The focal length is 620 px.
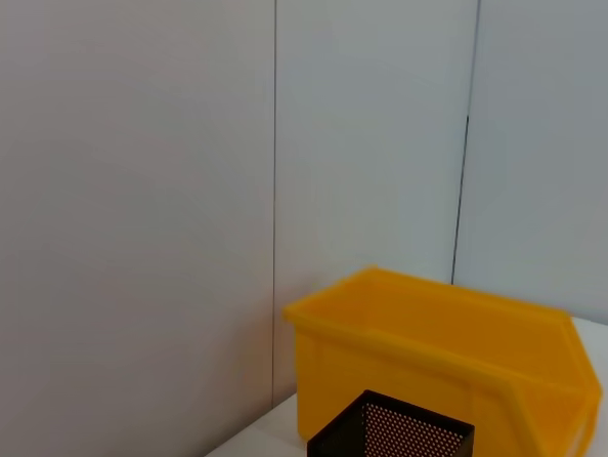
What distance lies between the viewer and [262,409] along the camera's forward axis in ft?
1.90

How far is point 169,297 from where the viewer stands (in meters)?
0.46

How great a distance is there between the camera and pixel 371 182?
2.202 ft

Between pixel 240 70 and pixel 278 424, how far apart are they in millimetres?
304

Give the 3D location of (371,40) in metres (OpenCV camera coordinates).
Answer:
(0.066, -0.186, 0.622)

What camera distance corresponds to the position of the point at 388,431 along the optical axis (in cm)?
39.0

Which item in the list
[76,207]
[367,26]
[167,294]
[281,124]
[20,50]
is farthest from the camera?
[367,26]

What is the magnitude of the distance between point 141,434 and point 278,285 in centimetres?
17.6

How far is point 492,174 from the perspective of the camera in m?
0.84

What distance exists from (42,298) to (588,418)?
0.40 meters

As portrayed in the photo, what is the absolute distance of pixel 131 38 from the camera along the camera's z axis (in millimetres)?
400

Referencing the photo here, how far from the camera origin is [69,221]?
38.5 centimetres

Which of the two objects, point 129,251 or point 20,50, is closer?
point 20,50

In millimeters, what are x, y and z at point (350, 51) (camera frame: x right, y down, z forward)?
(44, -168, 598)

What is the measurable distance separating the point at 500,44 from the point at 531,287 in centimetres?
32.2

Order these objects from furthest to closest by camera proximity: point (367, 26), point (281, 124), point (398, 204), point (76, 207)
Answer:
1. point (398, 204)
2. point (367, 26)
3. point (281, 124)
4. point (76, 207)

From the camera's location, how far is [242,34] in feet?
1.57

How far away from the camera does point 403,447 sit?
38.4 cm

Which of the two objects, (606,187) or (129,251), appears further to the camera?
(606,187)

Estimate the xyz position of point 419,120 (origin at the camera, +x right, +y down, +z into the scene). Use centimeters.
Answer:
(13.6, -12.7, 73.7)

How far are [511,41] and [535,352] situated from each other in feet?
1.47

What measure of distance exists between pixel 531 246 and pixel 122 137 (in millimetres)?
605
